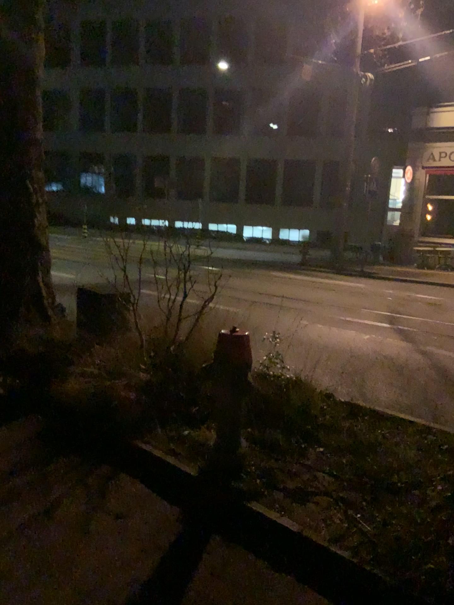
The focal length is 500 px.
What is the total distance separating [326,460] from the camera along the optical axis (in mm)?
2873

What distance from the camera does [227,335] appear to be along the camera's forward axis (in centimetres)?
270

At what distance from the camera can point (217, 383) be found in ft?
9.07

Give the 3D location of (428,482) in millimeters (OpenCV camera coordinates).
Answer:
(950, 877, 2373)

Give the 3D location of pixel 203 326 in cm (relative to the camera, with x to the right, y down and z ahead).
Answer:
(-18, 24, 405)

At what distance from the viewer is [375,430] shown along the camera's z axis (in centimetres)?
320

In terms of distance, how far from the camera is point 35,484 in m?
2.74

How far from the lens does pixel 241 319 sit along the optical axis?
412 centimetres

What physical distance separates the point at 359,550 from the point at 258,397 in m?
1.44

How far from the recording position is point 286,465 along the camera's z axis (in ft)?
9.26

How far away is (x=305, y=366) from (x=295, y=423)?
1.97 feet

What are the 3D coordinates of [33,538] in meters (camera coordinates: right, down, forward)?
(-0.88, 1.10, 2.29)

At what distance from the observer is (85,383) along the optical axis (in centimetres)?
359

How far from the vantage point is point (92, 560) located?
85.2 inches

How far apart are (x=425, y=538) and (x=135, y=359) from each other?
96.7 inches
